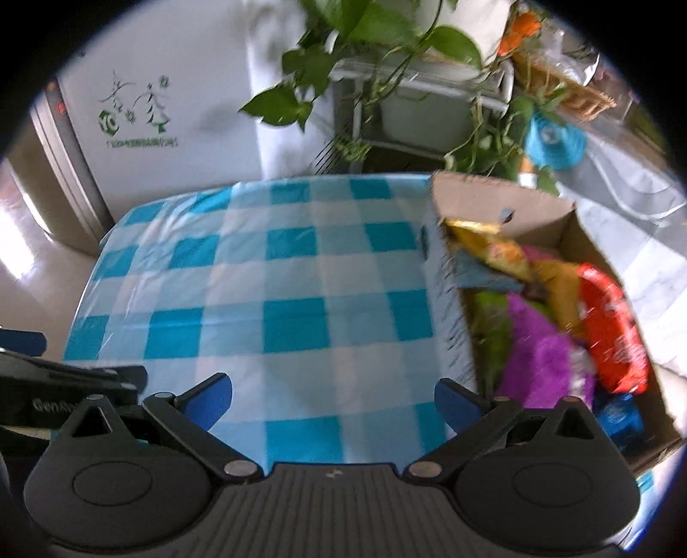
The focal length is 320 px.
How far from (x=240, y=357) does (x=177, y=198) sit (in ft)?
0.993

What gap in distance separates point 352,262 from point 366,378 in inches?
5.06

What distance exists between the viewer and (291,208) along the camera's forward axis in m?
0.393

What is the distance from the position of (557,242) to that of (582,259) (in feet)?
0.158

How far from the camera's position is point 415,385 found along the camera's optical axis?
0.787 feet

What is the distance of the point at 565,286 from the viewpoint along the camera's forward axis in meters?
0.226

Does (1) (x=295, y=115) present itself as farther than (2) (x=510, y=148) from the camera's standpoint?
No

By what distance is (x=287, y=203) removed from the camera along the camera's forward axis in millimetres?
401

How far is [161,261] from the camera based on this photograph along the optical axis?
0.326 metres

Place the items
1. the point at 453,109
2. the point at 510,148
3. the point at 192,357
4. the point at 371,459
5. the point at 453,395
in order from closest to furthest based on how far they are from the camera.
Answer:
the point at 453,395
the point at 371,459
the point at 192,357
the point at 510,148
the point at 453,109

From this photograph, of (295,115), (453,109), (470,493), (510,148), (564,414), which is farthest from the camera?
(453,109)

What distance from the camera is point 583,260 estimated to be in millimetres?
277

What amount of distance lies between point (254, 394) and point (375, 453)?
0.332ft

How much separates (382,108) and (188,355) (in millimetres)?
585

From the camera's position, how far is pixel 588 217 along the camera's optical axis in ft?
1.283

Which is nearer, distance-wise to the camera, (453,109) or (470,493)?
(470,493)

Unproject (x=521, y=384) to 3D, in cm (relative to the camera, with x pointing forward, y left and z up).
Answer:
(15.7, -11.0, -5.3)

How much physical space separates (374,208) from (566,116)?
0.347 metres

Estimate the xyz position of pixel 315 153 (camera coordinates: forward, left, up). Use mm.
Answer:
(562, 34, 263)

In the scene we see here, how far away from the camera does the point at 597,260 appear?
255mm

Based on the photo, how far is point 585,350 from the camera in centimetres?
17.4

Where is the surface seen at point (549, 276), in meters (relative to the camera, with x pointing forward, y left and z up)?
(0.245, -0.199, 0.015)

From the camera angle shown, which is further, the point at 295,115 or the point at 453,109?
the point at 453,109
